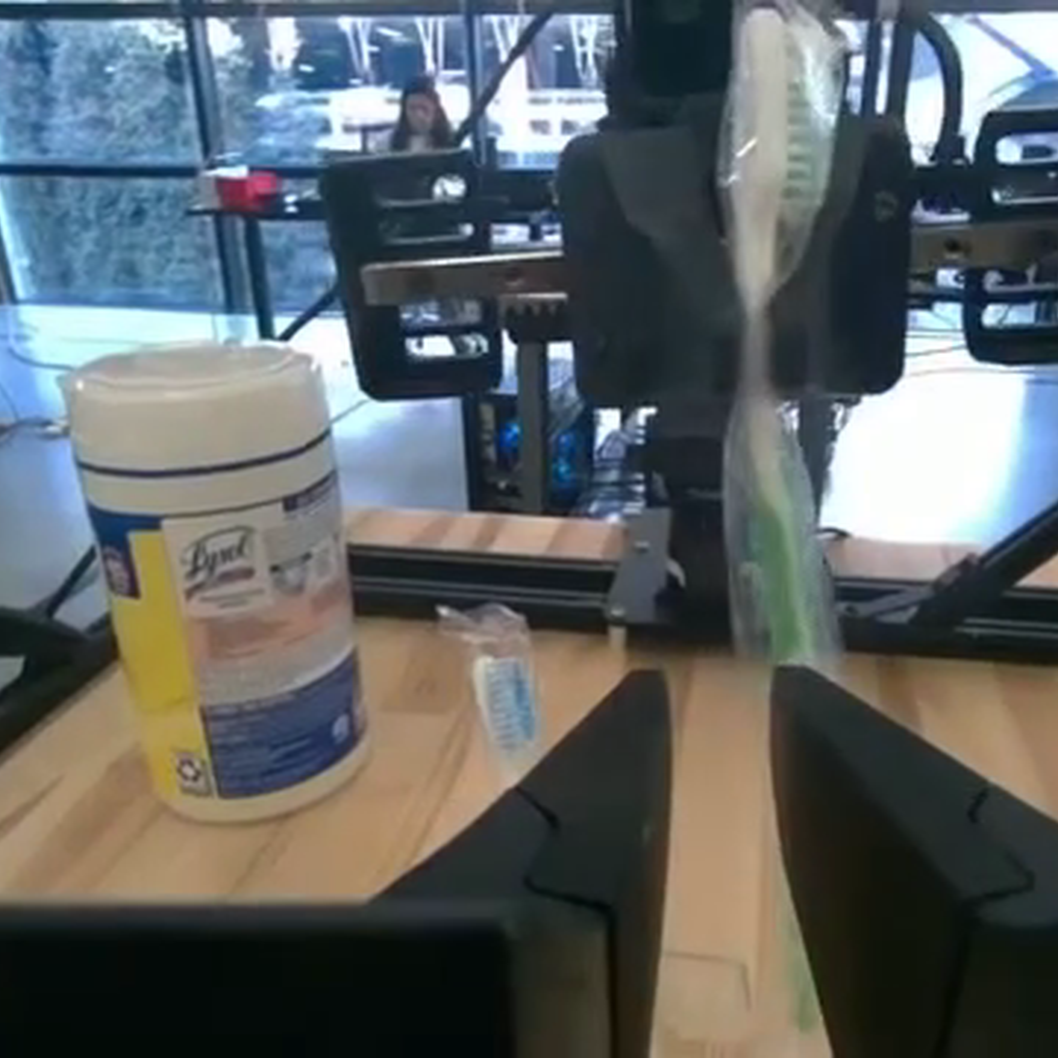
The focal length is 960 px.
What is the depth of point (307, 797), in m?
0.467
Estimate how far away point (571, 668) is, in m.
0.595
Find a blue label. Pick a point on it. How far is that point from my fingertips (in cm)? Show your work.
Where the fingertips would meet: pixel (729, 704), depth: about 11.0 cm
Blue label: pixel (286, 736), depth: about 45.0 cm
Ahead = object depth - fingertip depth = 45.0 - 11.0 = 34.0 cm
Right of the fingertips: about -17.8 cm
Down from the fingertips: about 7.5 cm
Straight-line distance = sqrt(ahead^2 + right^2 + down^2) = sqrt(34.0^2 + (-17.8)^2 + 7.5^2) = 39.1 cm
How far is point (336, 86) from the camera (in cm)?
443.1
